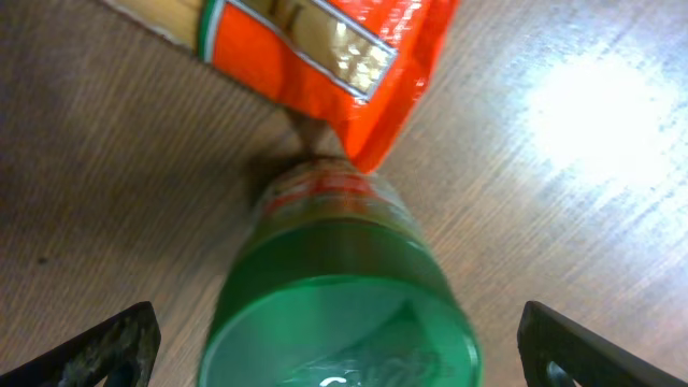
What's the planar correction from the current tool axis to the orange pasta bag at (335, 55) (inches)? Reply in plain English.
Needs 0.1 inches left and 2.6 inches up to point at the orange pasta bag.
how far in front of the tool tip is the orange pasta bag, along the approach
Answer in inches. Reply in plain English.
About 1.4 inches, forward only.
Depth reading at the green-lidded jar (inches)? Reply in plain English.
Depth: 2.8 inches.
Relative to the gripper's current aim, how far over and up or down is the green-lidded jar (inches)? Reply in plain English.
That's 0.0 inches right and 0.8 inches up.
